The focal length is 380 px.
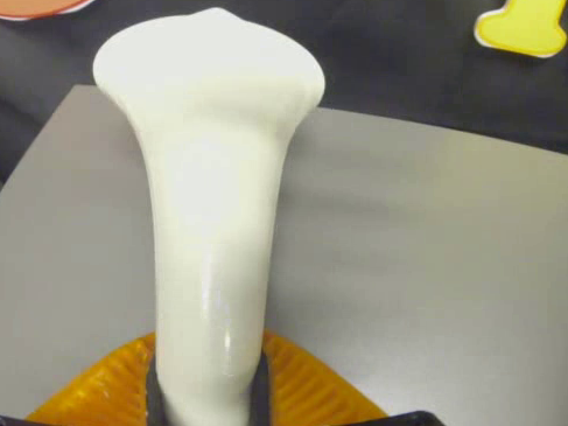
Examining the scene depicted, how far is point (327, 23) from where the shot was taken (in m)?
0.349

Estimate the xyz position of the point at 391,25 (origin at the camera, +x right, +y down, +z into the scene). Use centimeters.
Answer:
(12.3, -21.8, 33.6)

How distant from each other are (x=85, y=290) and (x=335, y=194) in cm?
15.0

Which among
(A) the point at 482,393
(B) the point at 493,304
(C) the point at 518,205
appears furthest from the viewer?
(C) the point at 518,205

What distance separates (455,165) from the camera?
23.3 centimetres

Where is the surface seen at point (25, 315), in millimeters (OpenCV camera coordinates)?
(-135, 69, 161)

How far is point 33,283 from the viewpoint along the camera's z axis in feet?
0.562

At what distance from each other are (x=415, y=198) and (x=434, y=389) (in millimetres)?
125

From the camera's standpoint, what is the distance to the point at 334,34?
14.18 inches

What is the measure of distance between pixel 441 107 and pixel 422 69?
0.069 m

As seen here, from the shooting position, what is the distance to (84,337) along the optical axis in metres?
0.160

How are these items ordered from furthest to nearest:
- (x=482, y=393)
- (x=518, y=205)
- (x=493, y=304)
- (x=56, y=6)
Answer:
(x=56, y=6), (x=518, y=205), (x=493, y=304), (x=482, y=393)

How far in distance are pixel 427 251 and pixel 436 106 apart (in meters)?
0.302

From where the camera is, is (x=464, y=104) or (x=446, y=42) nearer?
(x=446, y=42)

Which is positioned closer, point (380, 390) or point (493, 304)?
point (380, 390)

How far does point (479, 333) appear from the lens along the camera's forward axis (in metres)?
0.178

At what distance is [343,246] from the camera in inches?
7.89

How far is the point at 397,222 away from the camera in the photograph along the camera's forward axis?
0.688 feet

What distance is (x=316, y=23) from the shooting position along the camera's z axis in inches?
13.79

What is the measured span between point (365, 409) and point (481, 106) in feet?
1.458

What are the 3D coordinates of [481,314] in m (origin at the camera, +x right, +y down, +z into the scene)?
(0.114, 0.067, 0.184)

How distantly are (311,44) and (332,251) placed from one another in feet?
0.959
